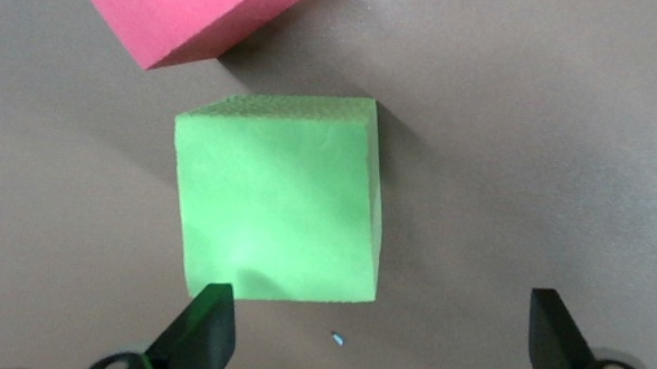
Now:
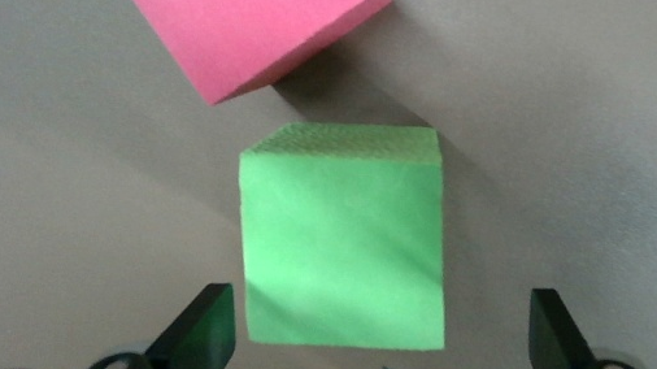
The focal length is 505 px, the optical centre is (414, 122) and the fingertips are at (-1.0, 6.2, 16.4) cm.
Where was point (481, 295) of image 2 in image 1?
[424, 260]
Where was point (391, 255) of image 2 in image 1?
[321, 211]
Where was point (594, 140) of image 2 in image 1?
[527, 110]
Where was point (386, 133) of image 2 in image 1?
[325, 101]
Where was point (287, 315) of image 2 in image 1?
[225, 270]
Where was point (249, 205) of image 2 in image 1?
[185, 165]
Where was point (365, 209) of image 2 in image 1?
[296, 167]
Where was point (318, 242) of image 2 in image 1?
[252, 199]
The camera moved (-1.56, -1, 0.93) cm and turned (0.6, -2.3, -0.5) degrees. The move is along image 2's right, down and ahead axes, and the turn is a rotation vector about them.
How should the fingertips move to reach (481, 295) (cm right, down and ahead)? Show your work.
In image 1: (424, 260)
Lens distortion: small
Corrected for the turn = (424, 260) rotated by (-0.6, 2.3, 0.5) degrees = (443, 266)
Parallax in x = 443 - 481 = -38 px
Pixels from centre = 443 - 414 = 29 px
Depth = (focal length * move right - pixels from centre * move ahead) / parallax = (505 * (-1.56) - 29 * 0.93) / (-38) = (-787.8 - 26.97) / (-38) = -814.77 / (-38) = 21.4 cm
Right of the camera = (x - centre x) * depth / focal length = (481 - 414) * 21.4 / 505 = 2.8 cm
Down from the camera = (y - centre y) * depth / focal length = (295 - 122) * 21.4 / 505 = 7.3 cm
From the fingertips = (right, down, depth) - fingertips = (2.8, 7.3, 21.4) - (-1.0, 6.2, 16.4) = (3.8, 1.1, 5.0) cm
If I closed now, would that point be between the fingertips? no
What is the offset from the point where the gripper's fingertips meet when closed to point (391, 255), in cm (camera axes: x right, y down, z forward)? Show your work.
In image 1: (321, 211)
Lens distortion: small
Corrected for the turn = (321, 211) rotated by (-0.6, 2.3, 0.5) degrees = (341, 215)
Parallax in x = 341 - 391 = -50 px
Pixels from centre = 341 - 414 = -73 px
Depth = (focal length * move right - pixels from centre * move ahead) / parallax = (505 * (-1.56) - (-73) * 0.93) / (-50) = (-787.8 - (-67.89)) / (-50) = -719.91 / (-50) = 14.4 cm
Right of the camera = (x - centre x) * depth / focal length = (391 - 414) * 14.4 / 505 = -0.7 cm
Down from the camera = (y - centre y) * depth / focal length = (255 - 122) * 14.4 / 505 = 3.8 cm
From the fingertips = (right, down, depth) - fingertips = (-0.7, 3.8, 14.4) - (-1.0, 6.2, 16.4) = (0.3, -2.4, -2.0) cm
If I closed now, would that point be between the fingertips? no
